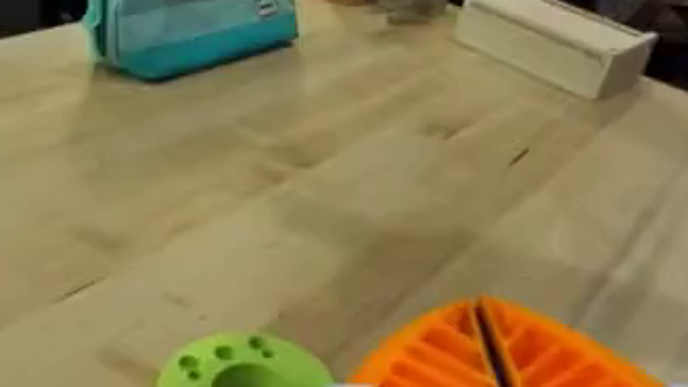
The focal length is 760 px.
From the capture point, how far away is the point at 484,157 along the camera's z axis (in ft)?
2.03

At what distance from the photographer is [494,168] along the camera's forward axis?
0.61m

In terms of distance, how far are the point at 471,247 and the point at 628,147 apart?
25.5 cm

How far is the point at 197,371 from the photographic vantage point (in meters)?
0.34

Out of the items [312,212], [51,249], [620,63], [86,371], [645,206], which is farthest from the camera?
[620,63]

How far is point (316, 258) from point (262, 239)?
0.119 ft

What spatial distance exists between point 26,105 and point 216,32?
179 mm

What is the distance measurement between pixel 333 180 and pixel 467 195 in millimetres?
100

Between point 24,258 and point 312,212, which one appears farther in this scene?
point 312,212

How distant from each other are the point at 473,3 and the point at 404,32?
0.252ft

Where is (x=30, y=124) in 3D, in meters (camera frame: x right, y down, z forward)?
(-0.219, -0.048, 0.528)

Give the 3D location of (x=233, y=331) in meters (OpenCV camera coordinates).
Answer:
(-0.059, 0.073, 0.396)

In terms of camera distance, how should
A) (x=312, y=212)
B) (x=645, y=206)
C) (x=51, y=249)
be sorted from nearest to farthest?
(x=51, y=249) < (x=312, y=212) < (x=645, y=206)

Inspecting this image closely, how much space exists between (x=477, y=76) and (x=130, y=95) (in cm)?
33.8

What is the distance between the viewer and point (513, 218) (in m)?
0.55

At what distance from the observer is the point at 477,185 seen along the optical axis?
0.58m

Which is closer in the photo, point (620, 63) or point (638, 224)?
point (638, 224)

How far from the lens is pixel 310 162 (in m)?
0.56

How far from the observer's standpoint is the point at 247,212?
19.36 inches

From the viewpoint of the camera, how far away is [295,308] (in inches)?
16.59

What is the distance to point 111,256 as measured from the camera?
42.8 cm

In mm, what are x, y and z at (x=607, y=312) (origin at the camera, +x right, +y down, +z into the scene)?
(163, 74, 476)

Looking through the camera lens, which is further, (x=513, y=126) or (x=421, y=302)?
(x=513, y=126)
